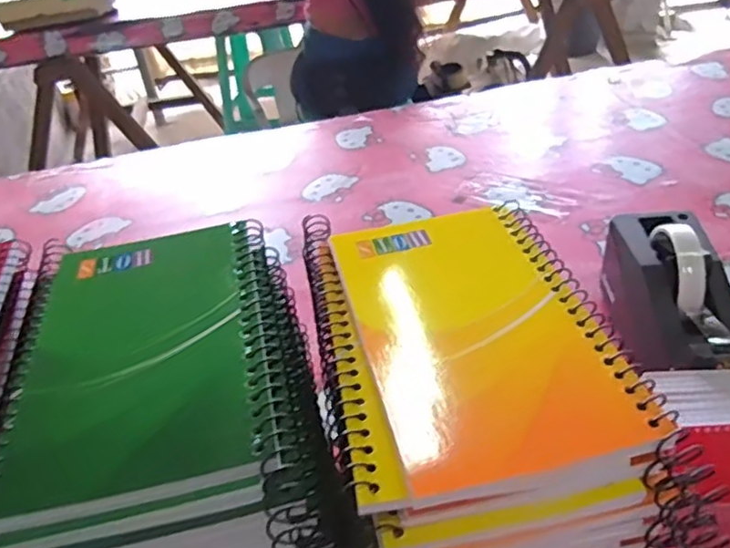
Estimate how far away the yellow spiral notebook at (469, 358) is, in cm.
23.0
